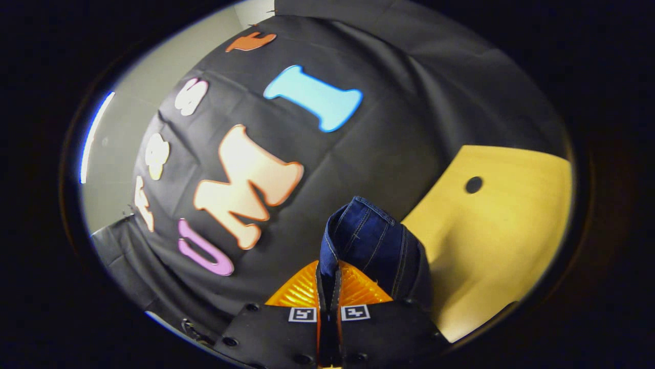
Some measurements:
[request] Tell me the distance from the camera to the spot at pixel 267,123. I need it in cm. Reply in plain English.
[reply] About 47.0 centimetres from the camera.
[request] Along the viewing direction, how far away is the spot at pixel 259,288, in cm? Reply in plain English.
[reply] 56.6 centimetres or so.
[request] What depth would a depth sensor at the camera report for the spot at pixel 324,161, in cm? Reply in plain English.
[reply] The depth is 48.7 centimetres.
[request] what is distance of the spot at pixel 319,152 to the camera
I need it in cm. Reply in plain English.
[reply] Maybe 48.3 centimetres.
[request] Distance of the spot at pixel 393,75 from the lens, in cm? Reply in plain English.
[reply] Close to 41.4 centimetres.
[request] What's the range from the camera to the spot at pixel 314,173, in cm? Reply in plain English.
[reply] Approximately 49.4 centimetres.
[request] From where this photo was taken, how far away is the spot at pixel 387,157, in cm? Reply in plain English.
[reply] The camera is 48.2 centimetres from the spot at pixel 387,157.
